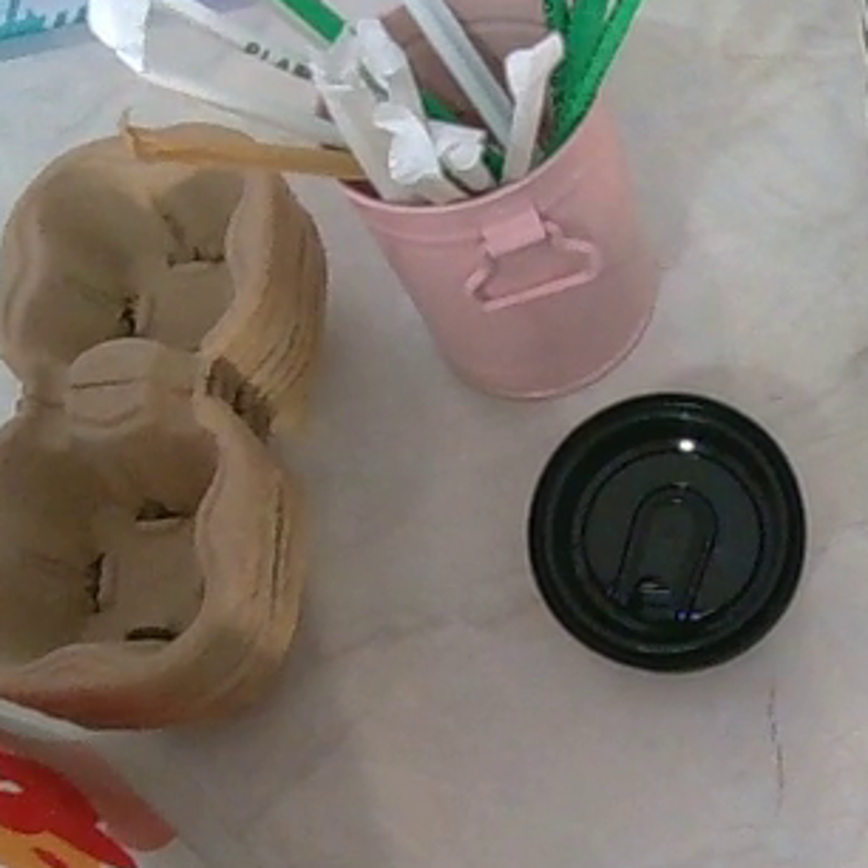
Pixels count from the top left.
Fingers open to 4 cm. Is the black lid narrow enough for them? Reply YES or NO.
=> NO.
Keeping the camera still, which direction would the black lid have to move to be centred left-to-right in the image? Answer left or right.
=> Left.
